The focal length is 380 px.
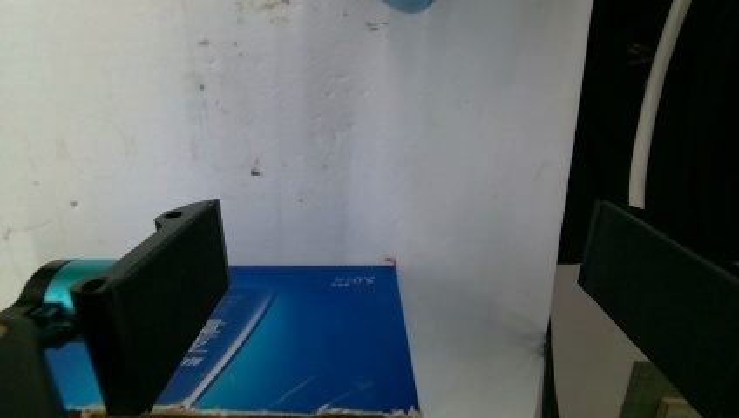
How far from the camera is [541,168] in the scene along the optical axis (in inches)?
12.21

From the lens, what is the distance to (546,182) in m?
0.313

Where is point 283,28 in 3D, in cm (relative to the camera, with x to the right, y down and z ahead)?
(-6.4, -13.4, 28.0)

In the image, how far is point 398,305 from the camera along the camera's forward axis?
263 mm

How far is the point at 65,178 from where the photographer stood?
307 mm

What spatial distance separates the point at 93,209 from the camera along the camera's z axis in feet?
1.031

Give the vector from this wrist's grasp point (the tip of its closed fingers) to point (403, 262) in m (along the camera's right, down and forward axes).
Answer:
(0.020, 0.039, 0.216)

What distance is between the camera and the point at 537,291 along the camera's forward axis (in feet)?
1.115

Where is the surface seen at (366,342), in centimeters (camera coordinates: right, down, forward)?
(-0.2, 7.8, 22.1)

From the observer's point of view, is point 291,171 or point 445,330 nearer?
point 291,171

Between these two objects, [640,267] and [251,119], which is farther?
[251,119]

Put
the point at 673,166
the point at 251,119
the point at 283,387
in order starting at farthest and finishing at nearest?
the point at 673,166 → the point at 251,119 → the point at 283,387

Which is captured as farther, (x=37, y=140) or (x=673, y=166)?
(x=673, y=166)

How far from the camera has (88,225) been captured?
1.043ft

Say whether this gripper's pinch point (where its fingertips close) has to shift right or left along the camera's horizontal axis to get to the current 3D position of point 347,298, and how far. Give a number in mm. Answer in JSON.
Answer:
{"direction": "left", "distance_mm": 25}

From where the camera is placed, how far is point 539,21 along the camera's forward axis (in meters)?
0.281

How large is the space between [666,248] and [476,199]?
0.244 metres

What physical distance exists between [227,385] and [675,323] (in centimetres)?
18.2

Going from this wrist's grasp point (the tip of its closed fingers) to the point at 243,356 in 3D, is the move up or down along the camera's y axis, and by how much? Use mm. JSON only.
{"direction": "down", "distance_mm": 73}

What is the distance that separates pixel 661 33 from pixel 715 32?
0.046 m

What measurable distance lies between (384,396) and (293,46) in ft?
0.801

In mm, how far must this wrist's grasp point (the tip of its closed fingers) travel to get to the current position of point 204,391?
137

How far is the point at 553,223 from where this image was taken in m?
0.323

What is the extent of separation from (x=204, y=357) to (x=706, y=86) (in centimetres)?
43.2

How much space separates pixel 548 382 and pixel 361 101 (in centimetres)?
30.4

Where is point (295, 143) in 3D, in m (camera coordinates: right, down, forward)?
(-0.059, -0.052, 0.302)

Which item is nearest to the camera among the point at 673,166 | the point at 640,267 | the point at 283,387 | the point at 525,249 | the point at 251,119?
the point at 640,267
